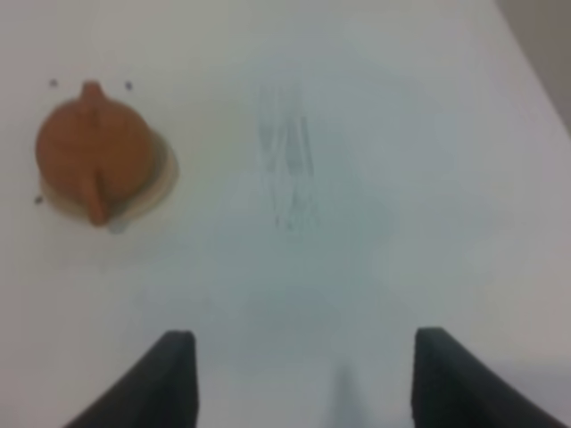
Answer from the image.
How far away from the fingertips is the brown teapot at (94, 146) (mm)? 326 millimeters
